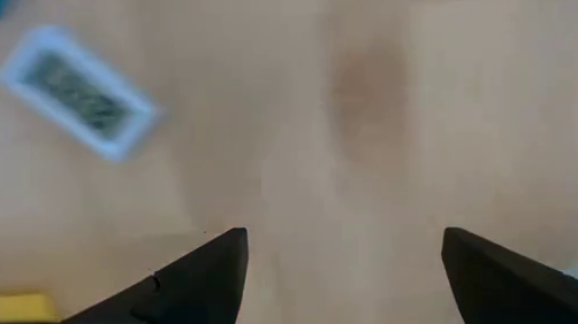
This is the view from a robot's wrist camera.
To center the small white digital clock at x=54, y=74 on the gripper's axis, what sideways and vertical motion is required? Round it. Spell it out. left fourteen centimetres; up four centimetres
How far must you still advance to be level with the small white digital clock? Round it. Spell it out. nine centimetres
